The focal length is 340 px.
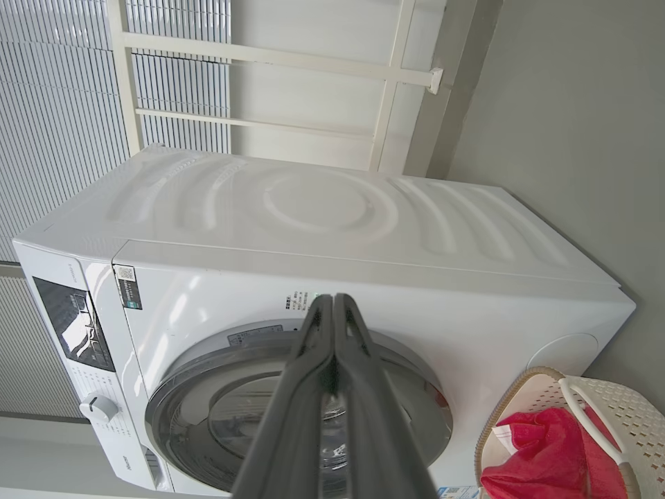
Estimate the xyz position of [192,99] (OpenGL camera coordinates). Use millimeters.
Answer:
(-514, 550, -1278)

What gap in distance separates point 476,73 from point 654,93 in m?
0.651

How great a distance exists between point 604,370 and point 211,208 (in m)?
0.676

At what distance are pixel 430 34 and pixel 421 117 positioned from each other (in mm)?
282

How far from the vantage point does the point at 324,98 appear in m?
1.309

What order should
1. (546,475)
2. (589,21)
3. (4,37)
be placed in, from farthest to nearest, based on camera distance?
(4,37), (589,21), (546,475)

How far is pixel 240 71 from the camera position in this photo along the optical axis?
1.261m

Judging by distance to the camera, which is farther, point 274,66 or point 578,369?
point 274,66

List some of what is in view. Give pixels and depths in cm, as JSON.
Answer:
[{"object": "machine", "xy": [330, 208], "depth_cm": 59.2}, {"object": "white railing", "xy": [268, 59], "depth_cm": 117.1}]

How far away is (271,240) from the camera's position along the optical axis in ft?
1.534

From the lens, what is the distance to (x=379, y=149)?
4.473ft

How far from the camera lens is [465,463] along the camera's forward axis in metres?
0.645

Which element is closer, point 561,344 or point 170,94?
point 561,344

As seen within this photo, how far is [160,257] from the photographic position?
41.1 cm

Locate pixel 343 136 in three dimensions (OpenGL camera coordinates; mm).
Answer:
(44, 440, -1369)

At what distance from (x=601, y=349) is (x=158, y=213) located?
70.0cm

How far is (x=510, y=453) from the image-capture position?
53.7cm

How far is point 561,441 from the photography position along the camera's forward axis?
0.449 meters
